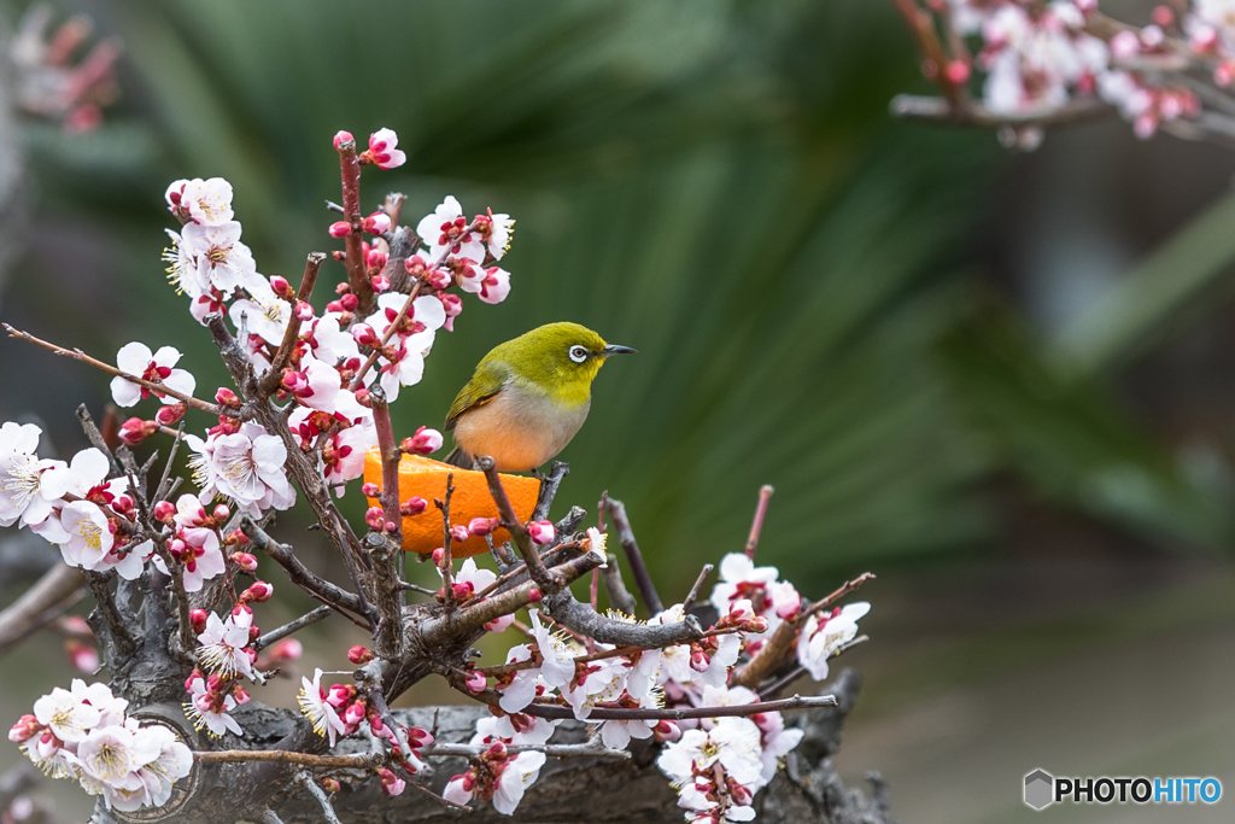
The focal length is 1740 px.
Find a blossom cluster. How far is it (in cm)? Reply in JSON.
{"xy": [103, 747], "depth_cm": 59.0}
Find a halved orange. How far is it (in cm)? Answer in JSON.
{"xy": [461, 501], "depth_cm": 63.2}
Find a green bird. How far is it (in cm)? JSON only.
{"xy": [527, 397], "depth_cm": 64.8}
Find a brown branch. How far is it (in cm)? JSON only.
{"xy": [663, 712], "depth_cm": 62.7}
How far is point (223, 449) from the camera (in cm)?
58.3
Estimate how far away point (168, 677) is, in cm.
65.7
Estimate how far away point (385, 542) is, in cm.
58.9
